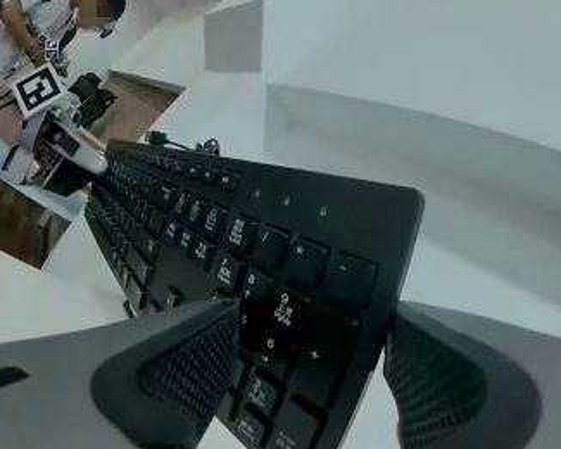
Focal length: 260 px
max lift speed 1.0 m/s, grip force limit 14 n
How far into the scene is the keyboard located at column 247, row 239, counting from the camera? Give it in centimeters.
Roughly 11.7 centimeters from the viewpoint.
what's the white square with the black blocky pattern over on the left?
it's a printed fiducial marker, like an aruco tag.
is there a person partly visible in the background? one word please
yes
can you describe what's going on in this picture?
a black keyboard is tilted up between the two dark, textured fingers of a gripper, with white surfaces around it. in the top left there's another device with a black and white square marker on it, and part of a person in a white top. a dark bag and a brown floor are also visible back there.
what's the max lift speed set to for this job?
1.0 m/s
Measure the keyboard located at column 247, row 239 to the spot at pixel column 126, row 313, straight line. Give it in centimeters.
70.9 centimeters or so.
